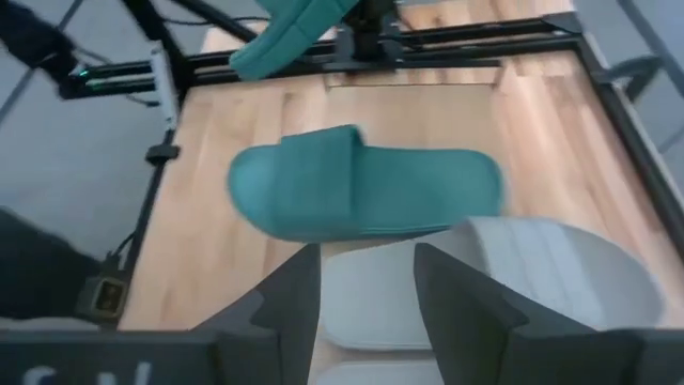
[request] How far ahead of the fingertips is the teal slide at pixel (324, 188), measured along the gripper's pointing direction? Measure in mm. No need to be exact. Answer in a sentence.
[reply] The approach depth from the fingertips to the teal slide at pixel (324, 188) is about 179 millimetres.
[request] Whether the teal slide at pixel (324, 188) is to the gripper's right.
[reply] No
